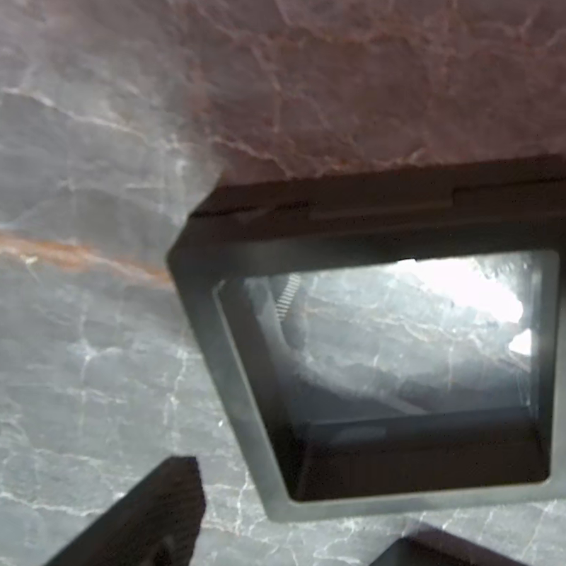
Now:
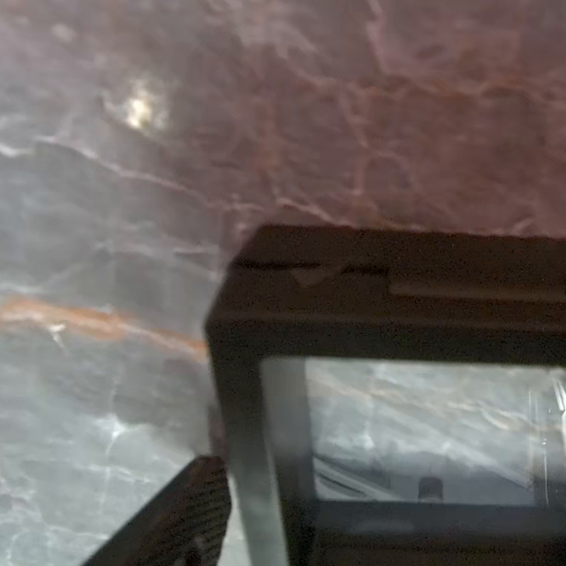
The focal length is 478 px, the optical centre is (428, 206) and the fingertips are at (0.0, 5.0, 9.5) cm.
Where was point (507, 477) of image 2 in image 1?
[433, 386]
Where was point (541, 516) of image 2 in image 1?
[496, 414]
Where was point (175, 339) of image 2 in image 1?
[133, 267]
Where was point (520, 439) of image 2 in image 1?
[439, 349]
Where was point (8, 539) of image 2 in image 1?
out of view
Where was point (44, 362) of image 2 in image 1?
[21, 292]
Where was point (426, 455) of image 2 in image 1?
[360, 367]
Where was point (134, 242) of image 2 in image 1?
[92, 179]
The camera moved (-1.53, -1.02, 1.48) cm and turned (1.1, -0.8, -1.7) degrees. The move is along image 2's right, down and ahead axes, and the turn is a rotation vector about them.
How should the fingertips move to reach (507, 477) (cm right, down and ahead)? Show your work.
Same point in image 1: (433, 386)
Lens distortion: small
Without the rotation = (433, 386) rotated by (-1.1, 0.8, 1.7) degrees = (434, 397)
Disparity in y = 397 - 477 = -80 px
Pixels from centre = 397 - 206 = 191 px
Depth = (focal length * move down - pixels from centre * move ahead) / disparity = (478 * (-1.02) - 191 * 1.48) / (-80) = (-487.56 - 282.68) / (-80) = -770.24 / (-80) = 9.6 cm
Right of the camera ~ 1.6 cm
Down from the camera ~ 5.1 cm
From the fingertips = (right, down, depth) - fingertips = (1.6, 5.1, 9.6) - (0.0, 5.0, 9.5) = (1.6, 0.1, 0.1) cm
Between the fingers? yes
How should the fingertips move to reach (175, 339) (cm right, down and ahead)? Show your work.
Same point in image 1: (133, 267)
Lens distortion: small
Without the rotation = (133, 267) rotated by (-1.1, 0.8, 1.7) degrees = (140, 267)
Disparity in y = 267 - 339 = -72 px
Pixels from centre = 267 - 206 = 61 px
Depth = (focal length * move down - pixels from centre * move ahead) / disparity = (478 * (-1.02) - 61 * 1.48) / (-72) = (-487.56 - 90.28) / (-72) = -577.84 / (-72) = 8.0 cm
Right of the camera = (x - centre x) * depth / focal length = (175 - 428) * 8.0 / 478 = -4.2 cm
Down from the camera = (y - centre y) * depth / focal length = (339 - 206) * 8.0 / 478 = 2.2 cm
From the fingertips = (right, down, depth) - fingertips = (-4.2, 2.2, 8.0) - (0.0, 5.0, 9.5) = (-4.2, -2.8, -1.5) cm
Between the fingers? no
